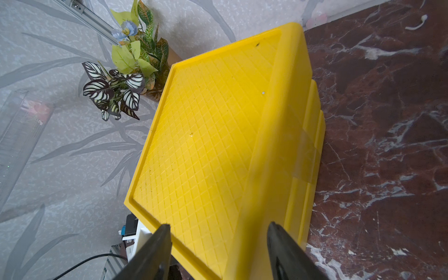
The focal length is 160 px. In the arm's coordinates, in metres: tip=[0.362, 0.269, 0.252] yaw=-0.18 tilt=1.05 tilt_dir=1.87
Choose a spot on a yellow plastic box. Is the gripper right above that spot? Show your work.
Yellow plastic box: pixel (226, 174)
Spot straight below the gripper: (235, 229)
Error right in the picture ≈ -0.010 m
Error up in the picture ≈ 0.037 m
Picture right, in the arm's axes = (cos(yaw), sin(yaw)) = (cos(-0.18), sin(-0.18)) = (0.984, -0.179)
Picture up, in the arm's axes = (-sin(yaw), cos(yaw)) = (0.179, 0.984)
Move = error right × picture right + error up × picture up = -0.010 × (0.984, -0.179) + 0.037 × (0.179, 0.984) = (-0.003, 0.038) m
Goal = tip + move = (0.362, 0.269) + (-0.003, 0.038) = (0.359, 0.307) m
Length of the move = √((-0.003)² + 0.038²) = 0.038 m
Lined up (within 0.02 m)? 0.038 ≥ 0.02, so no
